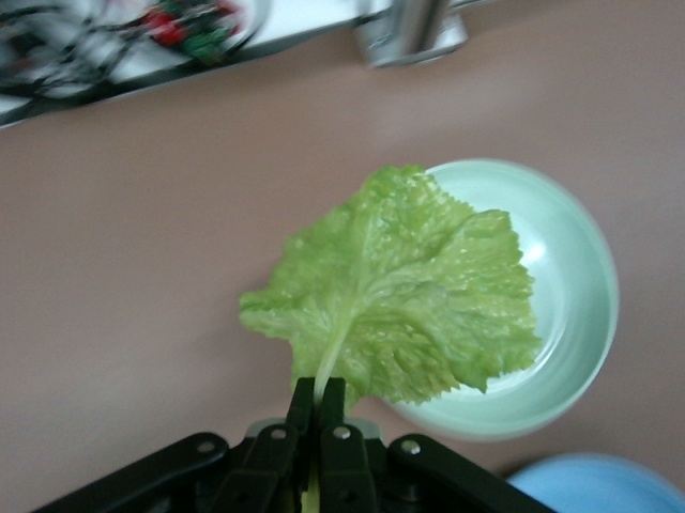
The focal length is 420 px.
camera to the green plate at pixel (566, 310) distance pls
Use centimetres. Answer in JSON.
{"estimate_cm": 31.4}
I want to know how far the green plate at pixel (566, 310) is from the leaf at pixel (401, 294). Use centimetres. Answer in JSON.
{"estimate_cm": 20.6}
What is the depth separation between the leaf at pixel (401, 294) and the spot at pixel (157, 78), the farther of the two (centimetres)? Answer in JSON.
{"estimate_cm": 17.0}
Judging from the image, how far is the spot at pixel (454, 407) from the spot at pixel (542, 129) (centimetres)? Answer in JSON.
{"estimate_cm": 23.9}
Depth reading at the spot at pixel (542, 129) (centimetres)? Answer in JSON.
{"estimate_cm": 34.7}
